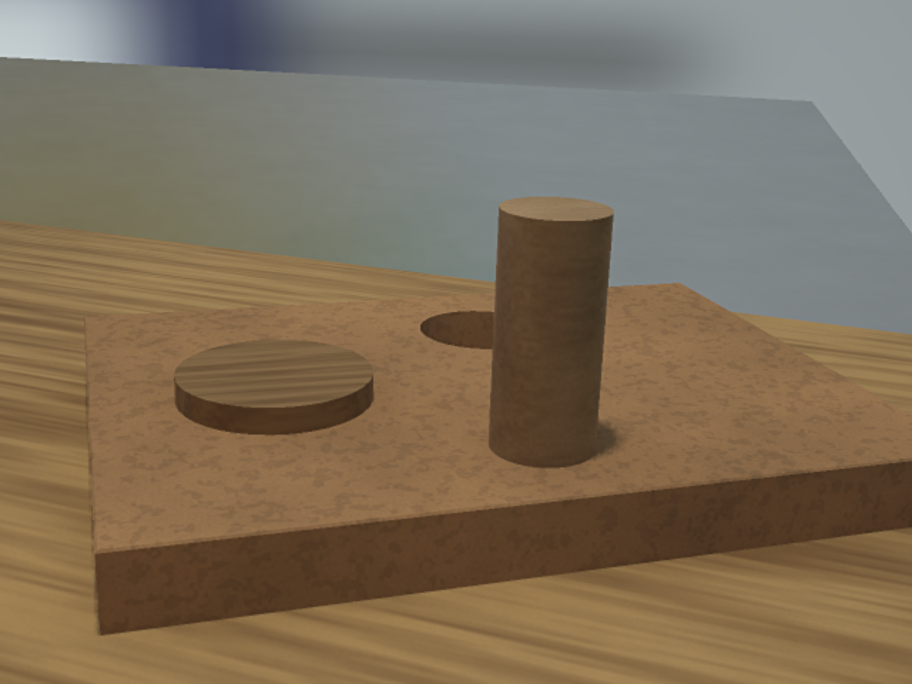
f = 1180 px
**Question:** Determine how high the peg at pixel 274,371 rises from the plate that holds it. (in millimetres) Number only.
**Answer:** 7

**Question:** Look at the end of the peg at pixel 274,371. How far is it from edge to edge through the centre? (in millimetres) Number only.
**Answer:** 47

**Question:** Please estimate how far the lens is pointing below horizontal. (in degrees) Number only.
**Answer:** 19

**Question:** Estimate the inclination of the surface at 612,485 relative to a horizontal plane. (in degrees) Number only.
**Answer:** 1

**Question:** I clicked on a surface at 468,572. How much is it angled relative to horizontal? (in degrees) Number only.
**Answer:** 90

